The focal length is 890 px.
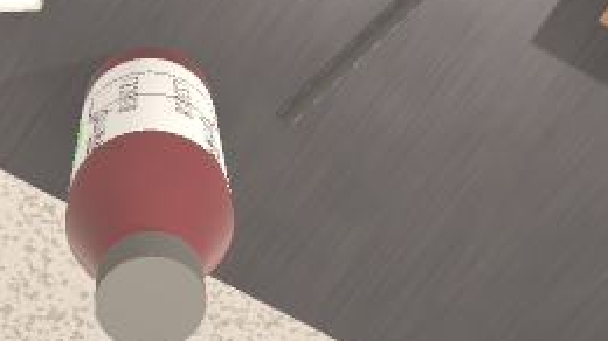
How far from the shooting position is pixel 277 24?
35.4cm

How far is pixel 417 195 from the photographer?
400mm

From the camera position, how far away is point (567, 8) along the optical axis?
37.1cm

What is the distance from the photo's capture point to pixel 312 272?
40.9 cm
